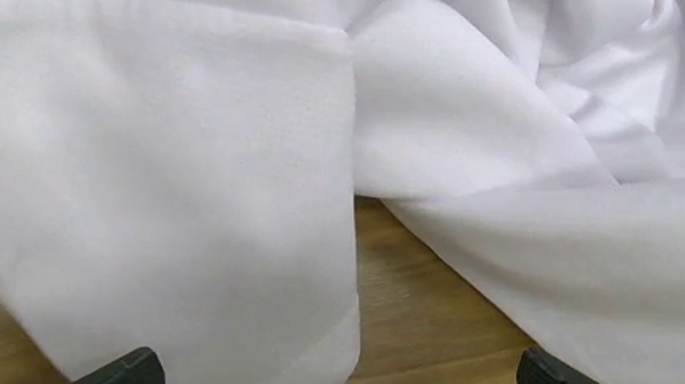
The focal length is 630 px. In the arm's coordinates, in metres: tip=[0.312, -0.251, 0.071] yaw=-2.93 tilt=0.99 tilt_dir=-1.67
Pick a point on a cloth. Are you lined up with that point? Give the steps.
Cloth: pixel (139, 93)
Where the gripper would land if lowered straight down: (298, 358)
Offset right in the image ≈ -0.044 m
Offset up in the image ≈ 0.061 m
Image right, in the arm's axes = (cos(yaw), sin(yaw)) = (cos(-2.93), sin(-2.93)) = (-0.978, -0.210)
Image up, in the arm's axes = (-sin(yaw), cos(yaw)) = (0.210, -0.978)
Move = offset right * image right + offset up * image up = -0.044 * (-0.978, -0.210) + 0.061 * (0.210, -0.978) = (0.056, -0.050) m
Target = tip + move = (0.312, -0.251) + (0.056, -0.050) = (0.368, -0.301) m
Distance to move = sqrt(0.056^2 + (-0.050)^2) = 0.075 m
Lined up (within 0.02 m)? 0.075 >= 0.02, so no
